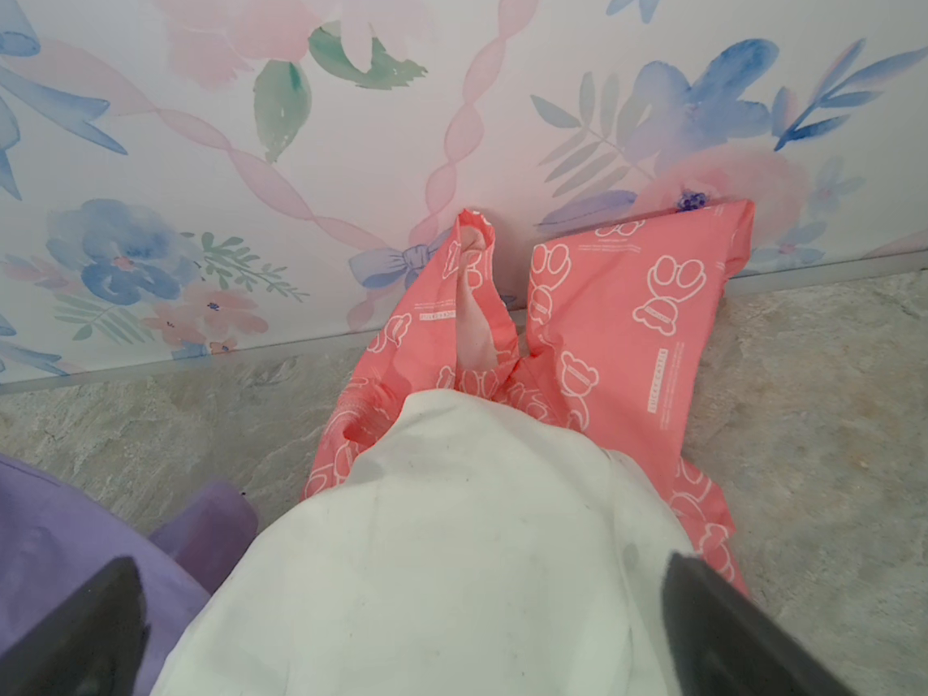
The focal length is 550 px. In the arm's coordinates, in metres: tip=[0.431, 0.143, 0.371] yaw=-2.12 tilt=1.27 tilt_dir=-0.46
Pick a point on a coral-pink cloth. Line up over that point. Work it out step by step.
Coral-pink cloth: pixel (620, 311)
Spot straight below the gripper: below the picture
Gap right in the picture ≈ 0.105 m
Gap up in the picture ≈ 0.241 m
Picture right, in the arm's axes = (cos(yaw), sin(yaw)) = (cos(-2.12), sin(-2.12)) = (-0.522, -0.853)
Picture up, in the arm's axes = (-sin(yaw), cos(yaw)) = (0.853, -0.522)
Move = gap right × picture right + gap up × picture up = 0.105 × (-0.522, -0.853) + 0.241 × (0.853, -0.522) = (0.151, -0.215) m
Target = tip + move = (0.431, 0.143) + (0.151, -0.215) = (0.582, -0.072) m
Length of the move = √(0.151² + (-0.215)²) = 0.263 m
Lined up already (within 0.02 m)? 0.263 ≥ 0.02, so no
